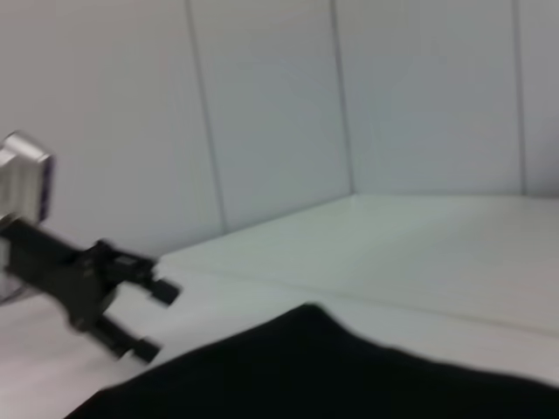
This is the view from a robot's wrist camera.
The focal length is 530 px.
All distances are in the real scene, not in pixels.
distance from the spot at pixel x=362, y=352 to the spot at pixel x=279, y=333 is roughly 3.8 in
The camera's distance to the spot at pixel x=362, y=352 comes out to 18.1 in.
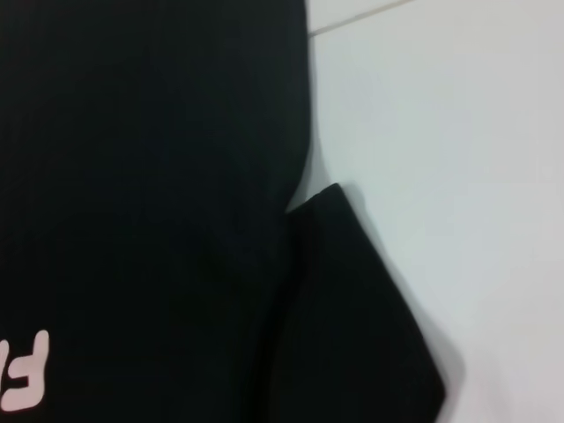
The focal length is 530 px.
distance from the spot at pixel x=89, y=66 to the spot at pixel x=103, y=174 is roughly 4.6 in
The camera's distance to the spot at pixel x=129, y=17 comes out to 17.6 in.
